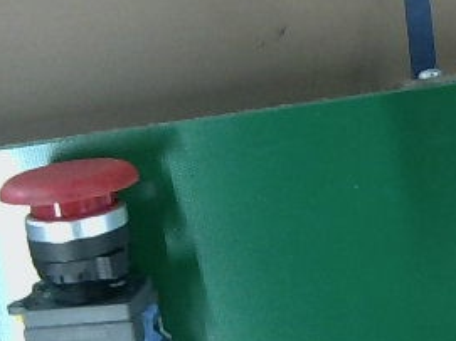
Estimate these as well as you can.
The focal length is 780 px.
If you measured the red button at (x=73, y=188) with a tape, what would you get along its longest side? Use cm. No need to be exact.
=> It measures roughly 4 centimetres.
